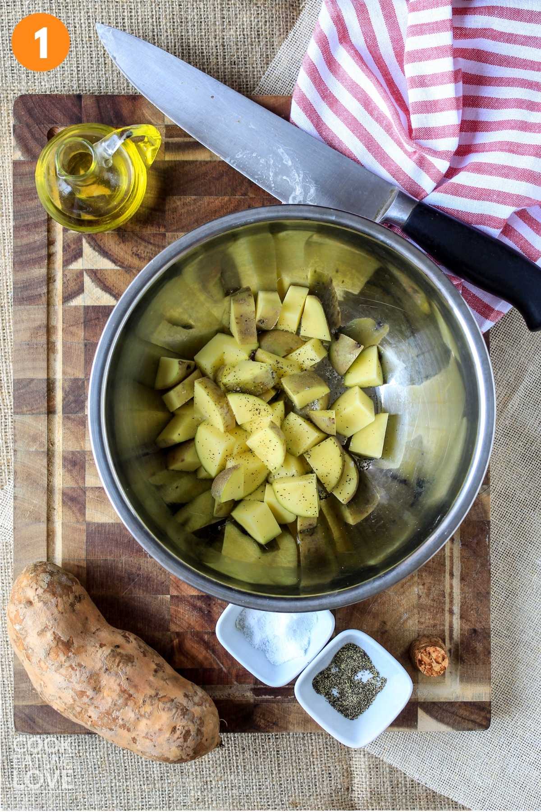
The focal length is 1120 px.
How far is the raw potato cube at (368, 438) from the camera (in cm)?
68.3
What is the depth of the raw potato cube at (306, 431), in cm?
67.5
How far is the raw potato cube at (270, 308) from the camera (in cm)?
68.0
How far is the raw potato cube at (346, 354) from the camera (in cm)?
68.6
